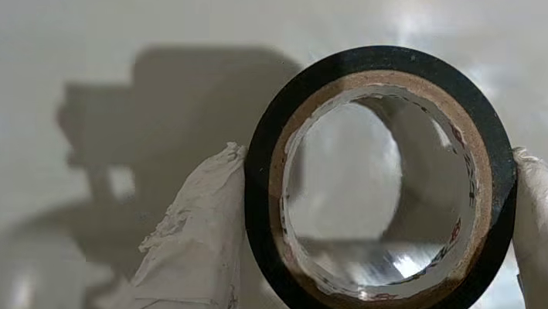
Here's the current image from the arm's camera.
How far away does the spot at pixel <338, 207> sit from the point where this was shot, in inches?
About 13.5 inches
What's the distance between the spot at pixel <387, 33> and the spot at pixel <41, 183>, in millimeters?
About 253 millimeters
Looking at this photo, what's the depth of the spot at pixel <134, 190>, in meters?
About 0.353 meters
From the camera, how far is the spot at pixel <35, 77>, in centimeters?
About 35.0 centimeters
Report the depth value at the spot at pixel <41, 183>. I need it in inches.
About 14.1 inches
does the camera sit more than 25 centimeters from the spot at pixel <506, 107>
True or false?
True
